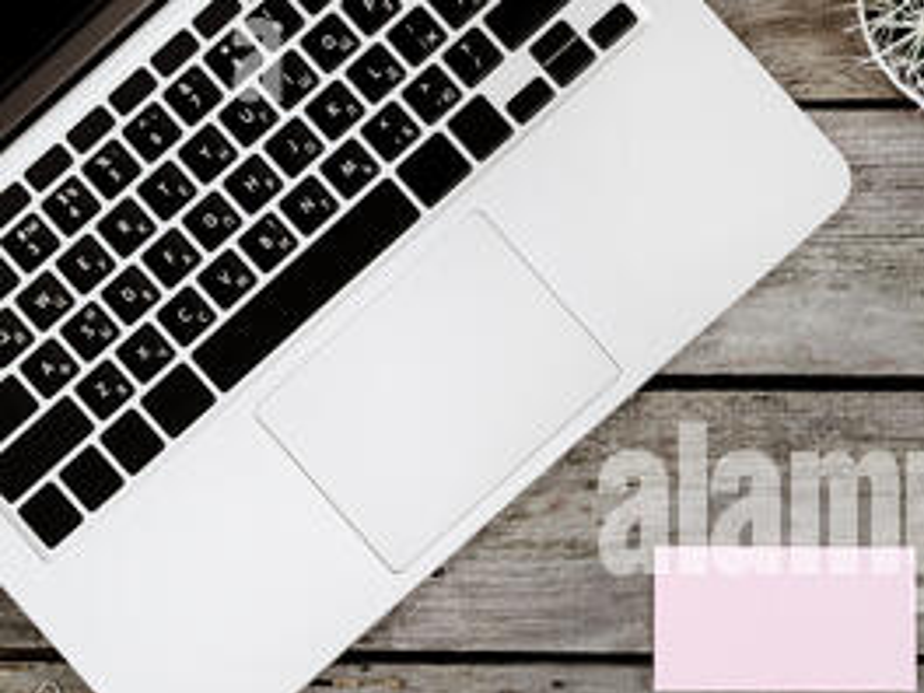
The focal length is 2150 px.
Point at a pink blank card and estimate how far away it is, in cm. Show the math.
Position in the image: (785, 621)
Edge pixels: (656, 621), (915, 621)
Span in pixels = 915 - 656 = 259 px
Physical span: about 9.0 cm
Distance from the camera = focal length * physical span / span in pixels = 2150 * 9.0 / 259 = 74.7 cm
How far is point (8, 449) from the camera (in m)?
0.701
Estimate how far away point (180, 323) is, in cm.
70.6
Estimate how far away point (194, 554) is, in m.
0.719
